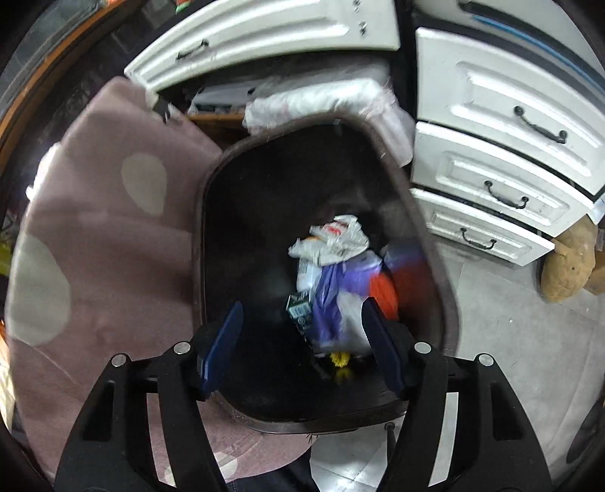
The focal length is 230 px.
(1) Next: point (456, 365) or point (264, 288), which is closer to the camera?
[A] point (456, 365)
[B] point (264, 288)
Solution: A
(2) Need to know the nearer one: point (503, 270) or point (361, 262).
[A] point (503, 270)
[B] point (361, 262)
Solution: B
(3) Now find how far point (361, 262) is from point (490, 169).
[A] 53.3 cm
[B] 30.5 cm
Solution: B
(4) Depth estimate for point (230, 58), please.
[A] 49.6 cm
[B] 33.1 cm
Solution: B
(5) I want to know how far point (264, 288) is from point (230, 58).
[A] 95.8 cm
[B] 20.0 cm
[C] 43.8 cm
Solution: C
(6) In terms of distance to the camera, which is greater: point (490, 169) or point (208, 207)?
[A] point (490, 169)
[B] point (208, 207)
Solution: A
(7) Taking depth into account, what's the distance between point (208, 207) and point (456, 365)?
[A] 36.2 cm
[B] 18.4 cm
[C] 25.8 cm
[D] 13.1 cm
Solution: C
